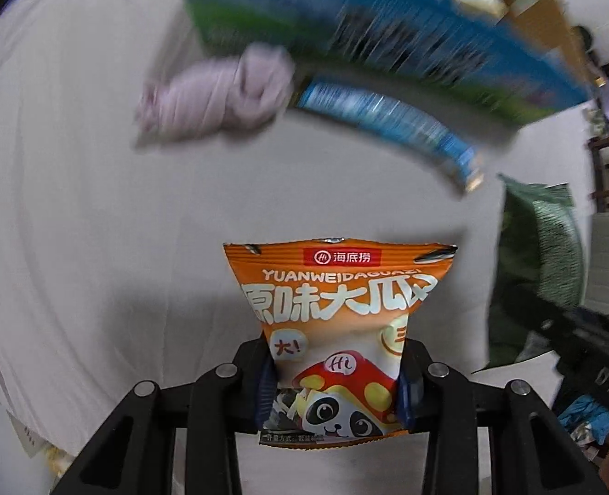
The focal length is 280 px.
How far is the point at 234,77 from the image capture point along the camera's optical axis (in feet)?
0.522

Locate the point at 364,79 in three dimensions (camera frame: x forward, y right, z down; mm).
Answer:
(198, 47, -138)

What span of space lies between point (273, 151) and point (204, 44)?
0.403 feet

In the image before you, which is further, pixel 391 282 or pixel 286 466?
pixel 286 466

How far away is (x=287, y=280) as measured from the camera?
0.278 ft

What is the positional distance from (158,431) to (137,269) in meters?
0.155

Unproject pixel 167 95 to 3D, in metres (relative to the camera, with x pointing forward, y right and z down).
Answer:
(0.167, -0.103, -0.109)

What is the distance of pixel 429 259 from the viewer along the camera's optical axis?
87mm

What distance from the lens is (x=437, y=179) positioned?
8.09 inches

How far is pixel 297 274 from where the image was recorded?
0.085m

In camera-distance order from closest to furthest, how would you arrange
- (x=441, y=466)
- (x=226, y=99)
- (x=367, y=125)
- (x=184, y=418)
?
(x=441, y=466)
(x=184, y=418)
(x=226, y=99)
(x=367, y=125)

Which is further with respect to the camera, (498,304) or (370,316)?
(498,304)

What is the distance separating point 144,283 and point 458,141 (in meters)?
0.274

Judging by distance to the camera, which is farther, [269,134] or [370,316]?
[269,134]

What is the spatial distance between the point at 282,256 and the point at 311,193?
0.116 m

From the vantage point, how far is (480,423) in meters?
0.058

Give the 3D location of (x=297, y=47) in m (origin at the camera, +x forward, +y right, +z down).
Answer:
(0.189, -0.010, -0.164)

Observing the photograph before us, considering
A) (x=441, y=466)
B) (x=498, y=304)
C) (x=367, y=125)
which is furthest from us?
(x=367, y=125)

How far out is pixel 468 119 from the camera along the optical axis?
20.7 centimetres

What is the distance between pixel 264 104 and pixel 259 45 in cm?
7.4

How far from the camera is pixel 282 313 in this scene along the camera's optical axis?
8.2 cm

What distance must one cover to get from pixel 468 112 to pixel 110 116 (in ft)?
1.042

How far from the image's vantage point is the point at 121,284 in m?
0.182
